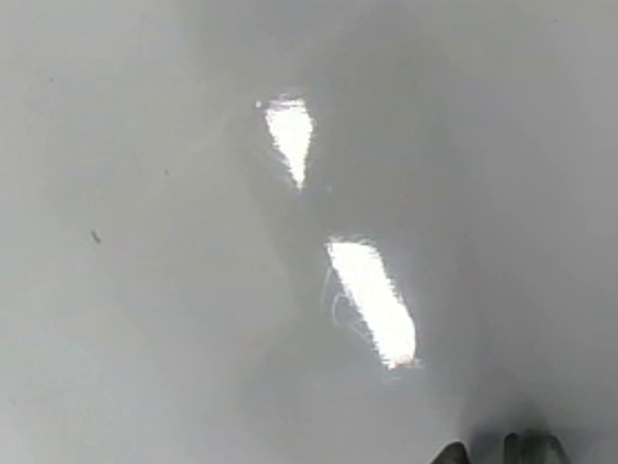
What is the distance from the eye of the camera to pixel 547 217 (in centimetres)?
13.0

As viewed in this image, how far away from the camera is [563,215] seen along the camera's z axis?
12.9 centimetres

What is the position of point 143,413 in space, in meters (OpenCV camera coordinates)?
(-0.025, 0.029, 0.161)

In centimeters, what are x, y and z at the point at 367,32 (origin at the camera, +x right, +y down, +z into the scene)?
(0.8, -2.6, 12.8)

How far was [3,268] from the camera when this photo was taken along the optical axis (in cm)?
15.7

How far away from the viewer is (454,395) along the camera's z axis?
14.5 cm

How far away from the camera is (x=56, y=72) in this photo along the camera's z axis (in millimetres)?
142

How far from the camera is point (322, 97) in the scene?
13.3 centimetres

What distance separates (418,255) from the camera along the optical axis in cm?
13.8

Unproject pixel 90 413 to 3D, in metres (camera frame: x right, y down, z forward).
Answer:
(-0.033, 0.029, 0.163)

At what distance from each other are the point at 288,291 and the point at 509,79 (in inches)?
1.80

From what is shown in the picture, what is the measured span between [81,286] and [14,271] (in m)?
0.010

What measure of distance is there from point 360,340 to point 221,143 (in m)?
0.034

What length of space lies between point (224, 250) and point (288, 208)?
1.2 cm

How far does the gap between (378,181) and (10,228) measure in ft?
0.181

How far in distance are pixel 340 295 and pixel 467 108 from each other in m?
0.034

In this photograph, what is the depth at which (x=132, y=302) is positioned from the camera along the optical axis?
15.4 centimetres

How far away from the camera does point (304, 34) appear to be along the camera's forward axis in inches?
5.14
